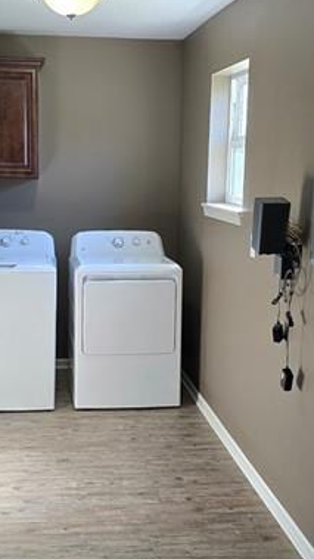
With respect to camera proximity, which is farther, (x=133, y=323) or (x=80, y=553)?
(x=133, y=323)

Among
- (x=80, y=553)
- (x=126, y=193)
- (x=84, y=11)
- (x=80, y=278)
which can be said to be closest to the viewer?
(x=80, y=553)

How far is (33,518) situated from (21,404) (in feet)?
4.07

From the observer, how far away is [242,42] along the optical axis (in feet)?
11.1

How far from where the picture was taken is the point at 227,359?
365cm

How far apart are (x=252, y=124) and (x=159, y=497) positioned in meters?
1.75

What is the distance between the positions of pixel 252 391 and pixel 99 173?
6.97 ft

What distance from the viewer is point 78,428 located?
3799 mm

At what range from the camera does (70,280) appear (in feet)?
14.9

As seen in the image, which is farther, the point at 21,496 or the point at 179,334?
the point at 179,334

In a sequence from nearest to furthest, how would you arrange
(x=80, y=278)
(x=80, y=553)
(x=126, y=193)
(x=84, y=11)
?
(x=80, y=553)
(x=84, y=11)
(x=80, y=278)
(x=126, y=193)

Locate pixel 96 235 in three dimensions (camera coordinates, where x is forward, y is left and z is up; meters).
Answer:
(4.48, 0.40, 0.29)

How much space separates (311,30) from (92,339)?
2.08 meters

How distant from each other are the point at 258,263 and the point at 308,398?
2.44 ft

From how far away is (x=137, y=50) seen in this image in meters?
4.65

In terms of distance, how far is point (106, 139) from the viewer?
15.5 feet

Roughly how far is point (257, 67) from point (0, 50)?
2.04 m

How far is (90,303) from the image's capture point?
3893 mm

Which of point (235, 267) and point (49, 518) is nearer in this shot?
point (49, 518)

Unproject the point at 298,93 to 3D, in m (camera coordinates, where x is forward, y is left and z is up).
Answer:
(2.72, -0.55, 0.73)

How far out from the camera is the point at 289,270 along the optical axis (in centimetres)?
268

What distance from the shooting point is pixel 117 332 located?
3955 mm

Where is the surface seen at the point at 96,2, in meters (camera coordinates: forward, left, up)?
(3.21, 0.29, 1.31)
